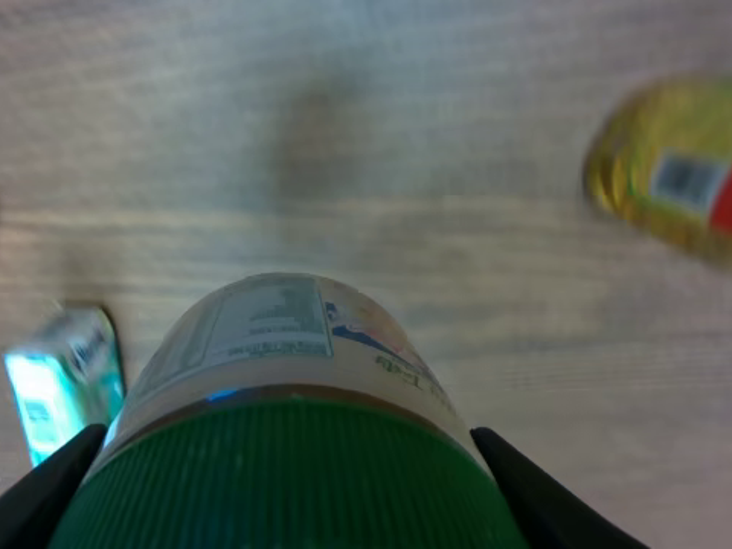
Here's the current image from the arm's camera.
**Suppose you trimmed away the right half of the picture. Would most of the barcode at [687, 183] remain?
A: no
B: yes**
A

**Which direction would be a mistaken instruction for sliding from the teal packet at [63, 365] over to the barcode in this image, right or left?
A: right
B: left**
B

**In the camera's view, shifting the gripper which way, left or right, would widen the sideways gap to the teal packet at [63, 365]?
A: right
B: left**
A

